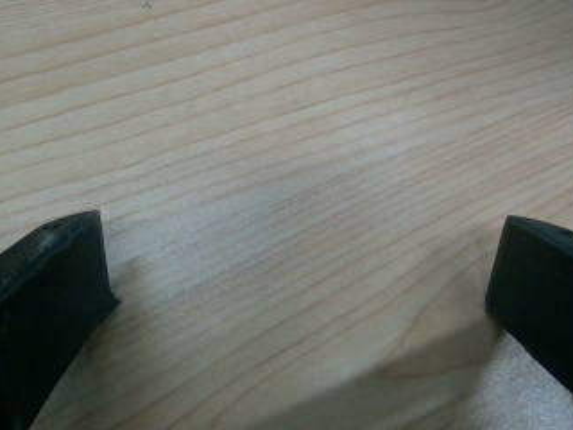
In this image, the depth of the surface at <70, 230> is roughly 71 millimetres.
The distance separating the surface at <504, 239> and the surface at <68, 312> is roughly 87 millimetres.
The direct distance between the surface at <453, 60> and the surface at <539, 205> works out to 55 millimetres.
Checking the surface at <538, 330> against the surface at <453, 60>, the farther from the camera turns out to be the surface at <453, 60>.
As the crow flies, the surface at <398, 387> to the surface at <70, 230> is 78 millimetres.
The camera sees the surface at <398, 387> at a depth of 89 millimetres.
